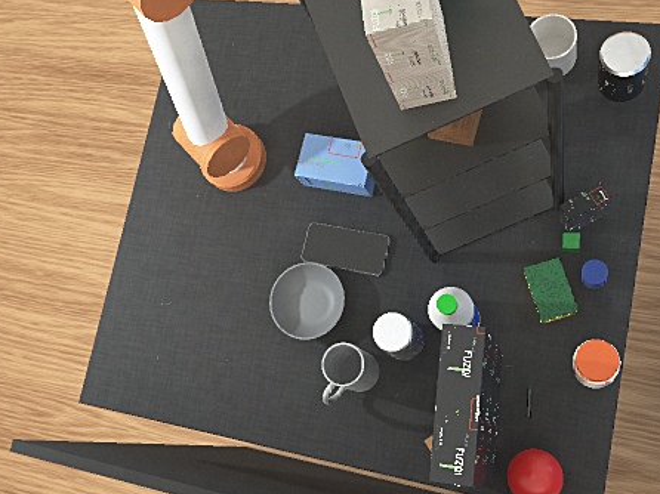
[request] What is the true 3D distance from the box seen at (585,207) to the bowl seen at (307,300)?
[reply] 0.5 meters
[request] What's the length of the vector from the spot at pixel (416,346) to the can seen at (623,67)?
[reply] 0.5 meters
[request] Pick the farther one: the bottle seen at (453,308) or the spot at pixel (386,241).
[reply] the spot at pixel (386,241)
